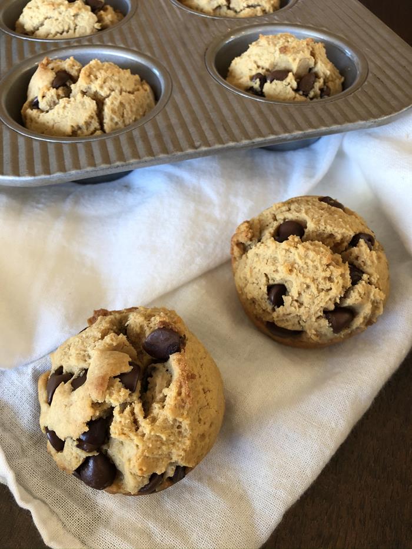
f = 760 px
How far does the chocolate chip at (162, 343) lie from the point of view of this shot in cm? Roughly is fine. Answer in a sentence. From where the picture was taken, the chocolate chip at (162, 343) is about 26 cm away.
